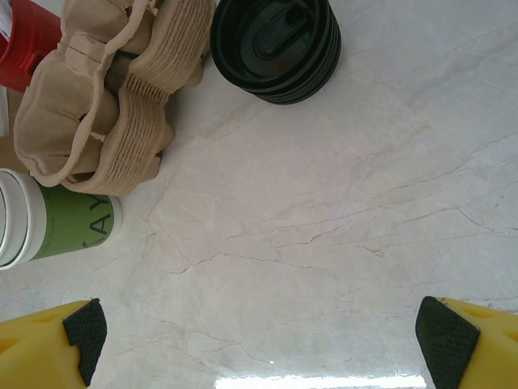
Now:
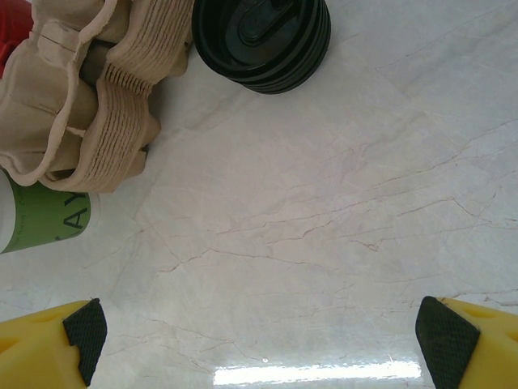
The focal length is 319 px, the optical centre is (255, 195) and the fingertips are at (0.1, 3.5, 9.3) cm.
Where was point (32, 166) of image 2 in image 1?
[56, 168]
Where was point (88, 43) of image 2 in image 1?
[113, 54]
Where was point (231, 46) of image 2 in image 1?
[246, 59]
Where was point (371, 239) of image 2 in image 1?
[377, 245]
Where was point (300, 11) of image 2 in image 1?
[314, 27]
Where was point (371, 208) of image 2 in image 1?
[377, 215]
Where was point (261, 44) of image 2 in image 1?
[274, 58]
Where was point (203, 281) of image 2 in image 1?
[212, 283]
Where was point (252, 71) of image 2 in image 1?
[265, 83]
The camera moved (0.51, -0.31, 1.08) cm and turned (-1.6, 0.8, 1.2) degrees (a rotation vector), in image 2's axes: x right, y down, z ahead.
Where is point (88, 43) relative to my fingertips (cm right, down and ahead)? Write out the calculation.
In image 1: (113, 54)
Lens distortion: small
With the camera's turn undone = (113, 54) rotated by (1.6, -0.8, -1.2) degrees = (103, 45)
Disparity in x = 103 − 88 = 15 px
Pixels from centre = 103 − 255 = -152 px
Depth = (focal length × move right − pixels from centre × move ahead) ÷ disparity = (319 × 0.51 − (-152) × 1.08) ÷ 15 = (162.69 − (-164.16)) ÷ 15 = 326.85 ÷ 15 = 21.8 cm
Right of the camera = (x − centre x) × depth ÷ focal length = (88 − 255) × 21.8 ÷ 319 = -11.4 cm
Down from the camera = (y − centre y) × depth ÷ focal length = (43 − 195) × 21.8 ÷ 319 = -10.4 cm
From the fingertips = (right, down, depth) − fingertips = (-11.4, -10.4, 21.8) − (0.1, 3.5, 9.3) = (-11.5, -13.9, 12.5) cm
Would the fingertips close on that exact spot? no
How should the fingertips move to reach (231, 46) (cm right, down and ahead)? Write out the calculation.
In image 1: (246, 59)
Lens distortion: small
With the camera's turn undone = (246, 59) rotated by (1.6, -0.8, -1.2) degrees = (238, 49)
Disparity in x = 238 − 231 = 7 px, too small to triangulate
Depth ≈ 23.7 cm
Right of the camera = (x − centre x) × depth ÷ focal length = (231 − 255) × 23.7 ÷ 319 = -1.8 cm
Down from the camera = (y − centre y) × depth ÷ focal length = (46 − 195) × 23.7 ÷ 319 = -11.1 cm
From the fingertips = (right, down, depth) − fingertips = (-1.8, -11.1, 23.7) − (0.1, 3.5, 9.3) = (-1.9, -14.6, 14.4) cm
Would the fingertips close on that exact spot? no
